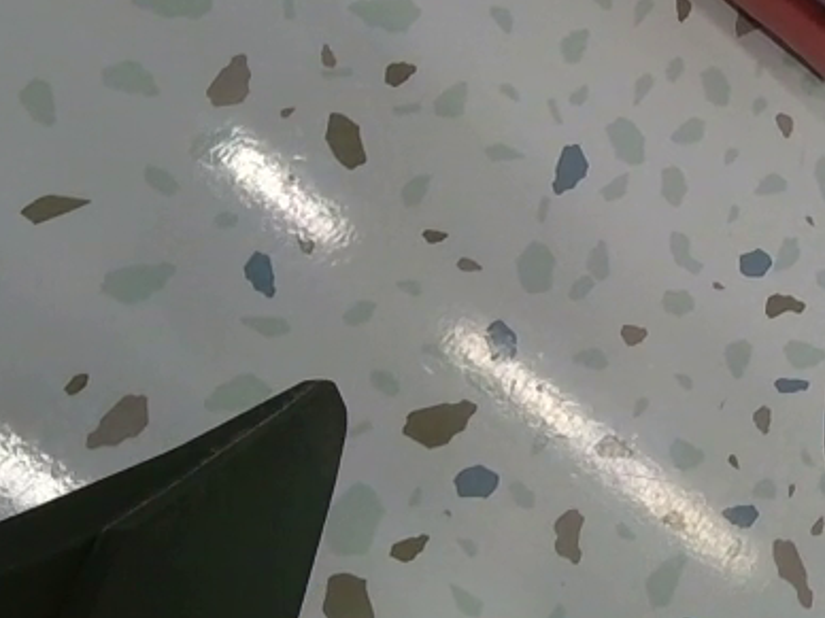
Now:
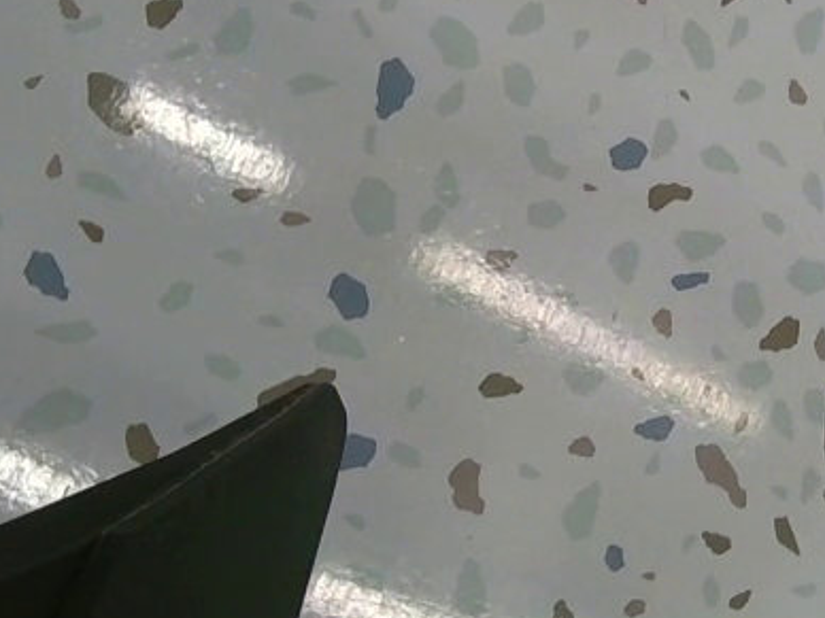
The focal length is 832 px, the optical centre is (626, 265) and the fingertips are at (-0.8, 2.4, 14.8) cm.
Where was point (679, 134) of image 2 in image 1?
[800, 254]
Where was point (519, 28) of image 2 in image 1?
[681, 138]
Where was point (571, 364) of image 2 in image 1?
[678, 440]
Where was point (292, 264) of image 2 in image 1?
[459, 304]
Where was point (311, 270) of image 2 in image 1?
[474, 312]
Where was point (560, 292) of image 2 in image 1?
[679, 374]
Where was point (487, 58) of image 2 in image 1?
[651, 158]
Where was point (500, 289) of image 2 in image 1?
[629, 361]
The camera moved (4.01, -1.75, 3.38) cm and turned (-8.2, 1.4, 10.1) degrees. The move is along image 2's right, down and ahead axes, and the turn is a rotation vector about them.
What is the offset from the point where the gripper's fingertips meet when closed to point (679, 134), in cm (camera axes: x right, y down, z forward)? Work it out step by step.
Match in image 1: (800, 254)
Lens distortion: small
Without the rotation = (800, 254) rotated by (8.2, -1.4, -10.1) degrees = (766, 106)
Parallax in x = 766 - 679 = 87 px
Pixels from centre = 766 - 626 = 140 px
Depth = (focal length · move right - pixels from centre · move ahead) / parallax = (832 · 4.01 - 140 · 3.38) / 87 = (3336.32 - 473.2) / 87 = 2863.12 / 87 = 32.9 cm
Right of the camera = (x - centre x) · depth / focal length = (679 - 626) · 32.9 / 832 = 2.1 cm
Down from the camera = (y - centre y) · depth / focal length = (134 - 265) · 32.9 / 832 = -5.2 cm
Offset = (right, down, depth) - fingertips = (2.1, -5.2, 32.9) - (-0.8, 2.4, 14.8) = (2.9, -7.6, 18.1) cm
Between the fingers? no
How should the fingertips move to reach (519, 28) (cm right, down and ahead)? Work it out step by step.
Match in image 1: (681, 138)
Lens distortion: small
Without the rotation = (681, 138) rotated by (8.2, -1.4, -10.1) degrees = (628, 7)
Parallax in x = 628 - 519 = 109 px
Pixels from centre = 628 - 626 = 2 px
Depth = (focal length · move right - pixels from centre · move ahead) / parallax = (832 · 4.01 - 2 · 3.38) / 109 = (3336.32 - 6.76) / 109 = 3329.56 / 109 = 30.5 cm
Right of the camera = (x - centre x) · depth / focal length = (519 - 626) · 30.5 / 832 = -3.9 cm
Down from the camera = (y - centre y) · depth / focal length = (28 - 265) · 30.5 / 832 = -8.7 cm
Offset = (right, down, depth) - fingertips = (-3.9, -8.7, 30.5) - (-0.8, 2.4, 14.8) = (-3.1, -11.1, 15.7) cm
Between the fingers? no
